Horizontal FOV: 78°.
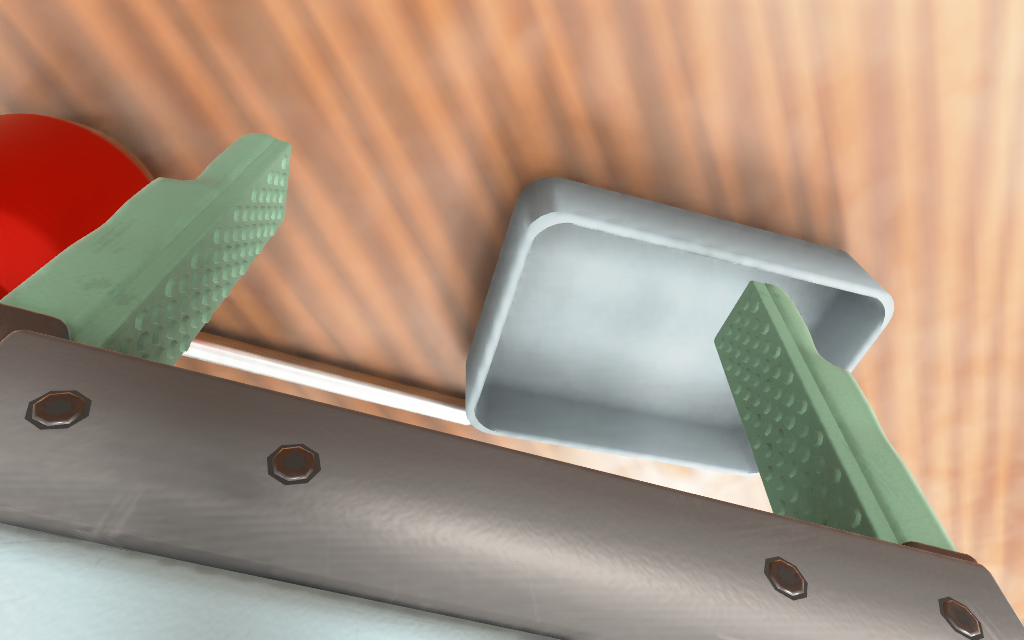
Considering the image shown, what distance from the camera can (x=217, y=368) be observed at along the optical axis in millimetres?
211

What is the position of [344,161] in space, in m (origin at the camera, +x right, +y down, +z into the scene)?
(-0.046, -0.043, 0.173)

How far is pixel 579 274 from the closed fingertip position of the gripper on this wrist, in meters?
0.047

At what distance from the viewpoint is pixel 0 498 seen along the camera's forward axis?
0.048 meters

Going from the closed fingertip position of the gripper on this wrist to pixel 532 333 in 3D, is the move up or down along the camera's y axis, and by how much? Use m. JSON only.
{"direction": "down", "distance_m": 0.021}

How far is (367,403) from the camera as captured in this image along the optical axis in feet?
0.734

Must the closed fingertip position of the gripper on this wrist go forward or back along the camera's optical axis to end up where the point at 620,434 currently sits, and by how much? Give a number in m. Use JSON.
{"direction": "forward", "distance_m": 0.059}

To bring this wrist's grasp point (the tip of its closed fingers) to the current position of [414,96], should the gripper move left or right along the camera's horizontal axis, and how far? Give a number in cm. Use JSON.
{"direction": "left", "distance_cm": 2.7}

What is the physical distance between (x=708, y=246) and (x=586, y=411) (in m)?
0.077

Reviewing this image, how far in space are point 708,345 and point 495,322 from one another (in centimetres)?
8.2

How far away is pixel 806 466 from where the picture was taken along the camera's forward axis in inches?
4.49

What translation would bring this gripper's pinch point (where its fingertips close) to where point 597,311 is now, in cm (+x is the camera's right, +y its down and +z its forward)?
(2.5, 1.4, 5.1)

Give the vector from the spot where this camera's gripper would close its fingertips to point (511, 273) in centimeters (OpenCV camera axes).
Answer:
(-0.2, 0.5, 1.3)

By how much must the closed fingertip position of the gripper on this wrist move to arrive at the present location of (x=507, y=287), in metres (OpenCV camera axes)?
(-0.003, 0.008, 0.015)

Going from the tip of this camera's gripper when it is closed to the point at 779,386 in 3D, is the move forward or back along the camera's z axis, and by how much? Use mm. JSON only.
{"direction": "back", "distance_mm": 23}

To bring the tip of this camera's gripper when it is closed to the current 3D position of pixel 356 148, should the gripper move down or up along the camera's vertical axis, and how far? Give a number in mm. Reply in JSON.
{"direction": "up", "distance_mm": 29}

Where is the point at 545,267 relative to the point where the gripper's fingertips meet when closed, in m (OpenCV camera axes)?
(0.008, 0.001, 0.041)

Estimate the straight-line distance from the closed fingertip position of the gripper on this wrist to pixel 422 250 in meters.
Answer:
0.048

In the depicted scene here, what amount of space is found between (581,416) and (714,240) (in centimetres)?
7.6

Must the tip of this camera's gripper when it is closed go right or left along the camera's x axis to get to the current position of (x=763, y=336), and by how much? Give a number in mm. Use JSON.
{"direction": "right", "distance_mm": 54}
